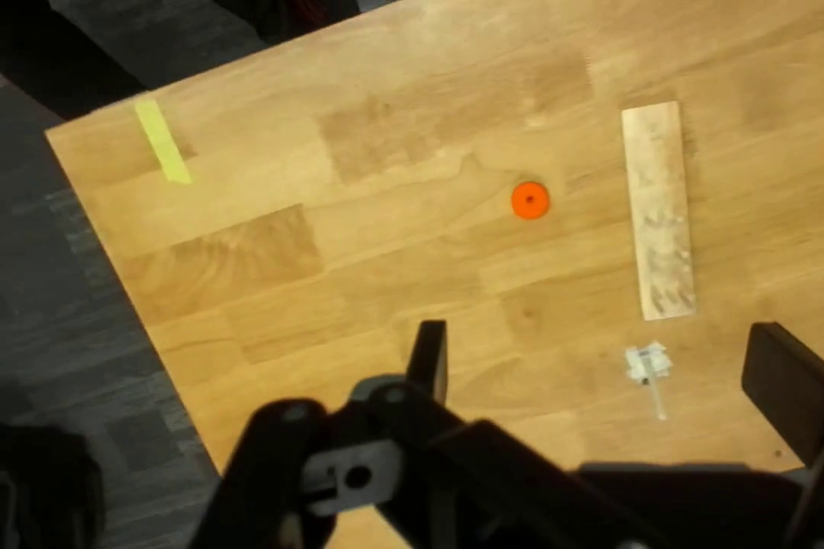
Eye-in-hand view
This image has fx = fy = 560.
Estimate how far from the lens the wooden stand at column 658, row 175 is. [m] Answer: About 0.547 m
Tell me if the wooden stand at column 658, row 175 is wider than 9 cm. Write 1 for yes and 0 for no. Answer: 0
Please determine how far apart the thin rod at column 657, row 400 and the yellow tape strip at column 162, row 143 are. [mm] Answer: About 592 mm
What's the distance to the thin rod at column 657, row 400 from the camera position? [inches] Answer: About 24.5 in
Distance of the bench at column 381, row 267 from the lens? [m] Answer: About 0.600 m
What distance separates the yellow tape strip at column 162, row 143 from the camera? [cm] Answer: About 57.7 cm
